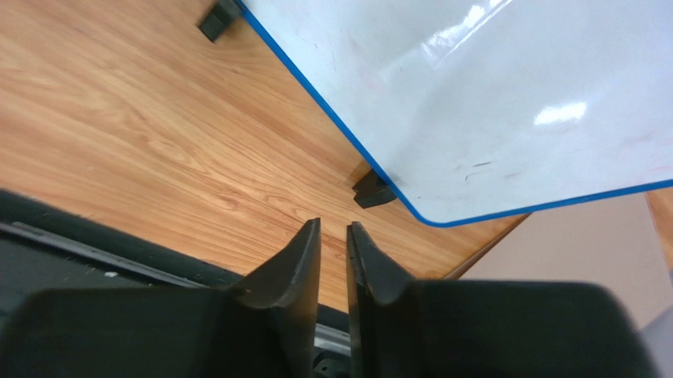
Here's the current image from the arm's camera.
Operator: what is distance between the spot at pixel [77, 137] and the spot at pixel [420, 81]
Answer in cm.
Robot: 21.7 centimetres
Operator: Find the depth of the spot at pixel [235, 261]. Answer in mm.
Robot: 281 millimetres
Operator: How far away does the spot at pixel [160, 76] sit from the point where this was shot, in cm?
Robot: 21.1 centimetres
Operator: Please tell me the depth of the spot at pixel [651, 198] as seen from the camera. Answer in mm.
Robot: 352 millimetres
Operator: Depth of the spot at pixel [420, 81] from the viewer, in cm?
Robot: 18.9 centimetres
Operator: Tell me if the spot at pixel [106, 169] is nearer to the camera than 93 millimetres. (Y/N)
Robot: N
